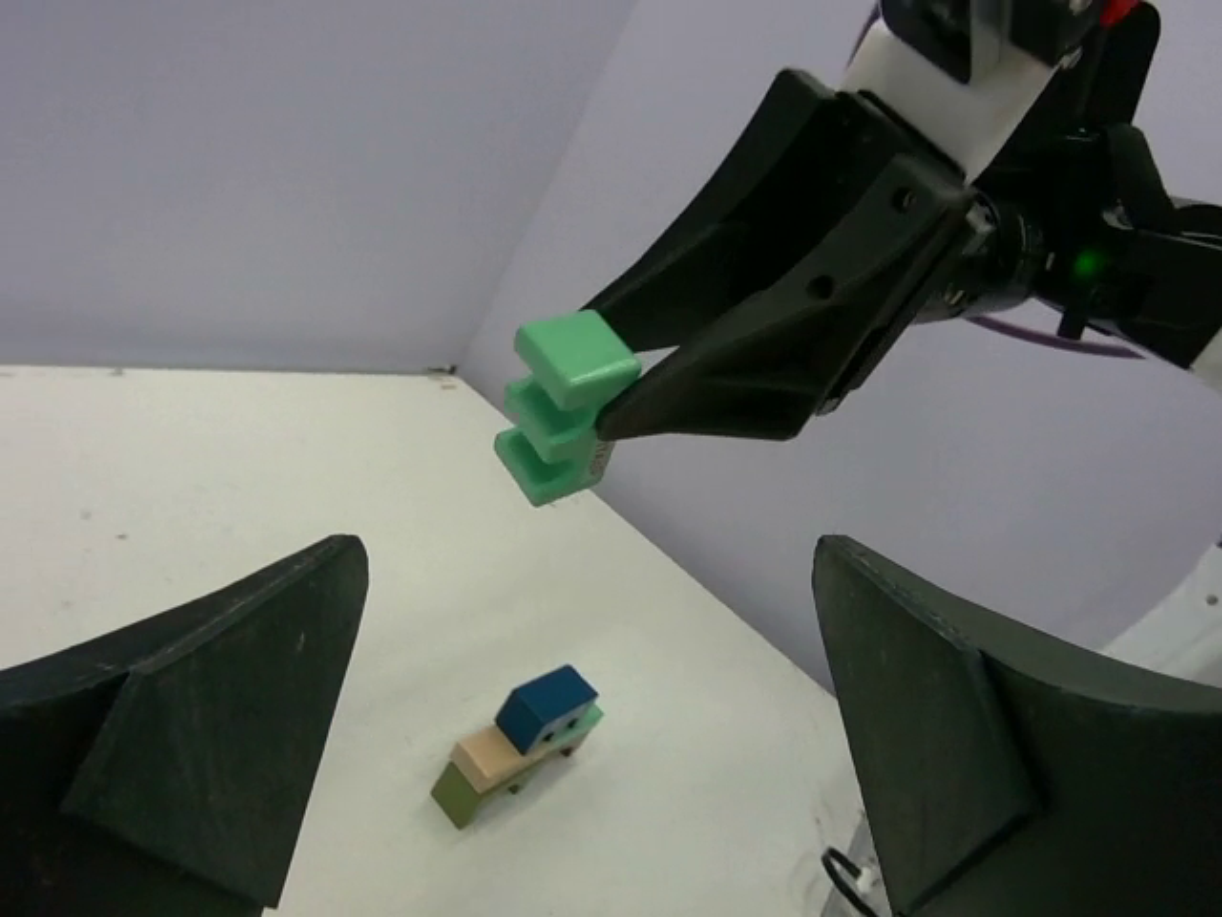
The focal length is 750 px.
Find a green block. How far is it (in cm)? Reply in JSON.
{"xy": [575, 354], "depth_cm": 23.7}
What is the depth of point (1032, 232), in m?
0.280
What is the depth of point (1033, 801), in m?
0.070
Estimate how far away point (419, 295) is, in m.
0.910
